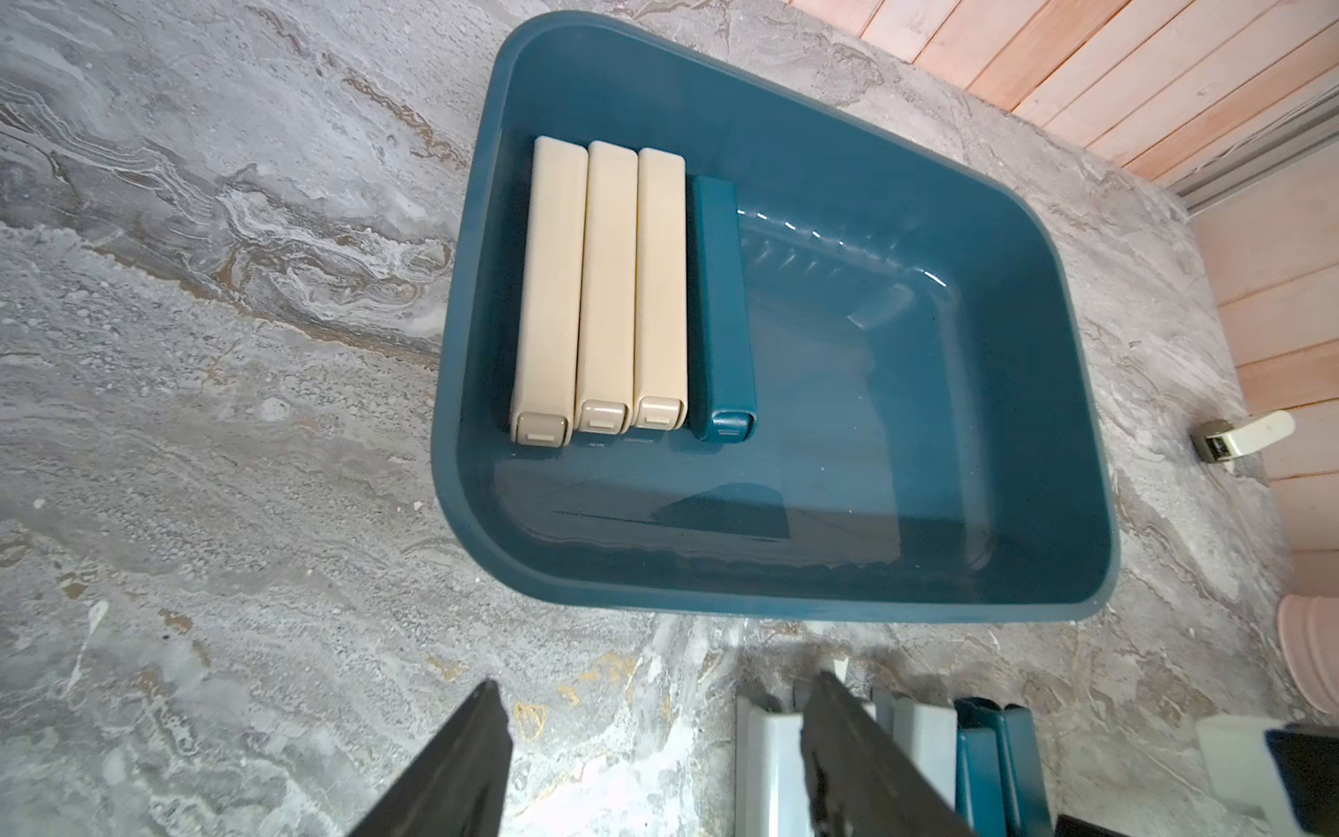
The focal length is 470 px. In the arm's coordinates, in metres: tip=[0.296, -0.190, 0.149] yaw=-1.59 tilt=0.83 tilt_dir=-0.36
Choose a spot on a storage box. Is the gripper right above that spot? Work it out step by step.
Storage box: at (869, 572)
Going straight down, the gripper lands at: (560, 629)
Error right in the picture ≈ 0.173 m
Error up in the picture ≈ 0.023 m
Picture right, in the arm's axes = (cos(yaw), sin(yaw)) = (cos(-1.59), sin(-1.59)) = (-0.019, -1.000)
Picture up, in the arm's axes = (-sin(yaw), cos(yaw)) = (1.000, -0.019)
Move = error right · picture right + error up · picture up = 0.173 · (-0.019, -1.000) + 0.023 · (1.000, -0.019) = (0.020, -0.173) m
Goal = tip + move = (0.296, -0.190) + (0.020, -0.173) = (0.316, -0.363) m
Length of the move = √(0.020² + (-0.173)²) = 0.174 m
Lined up (within 0.02 m)? 0.174 ≥ 0.02, so no
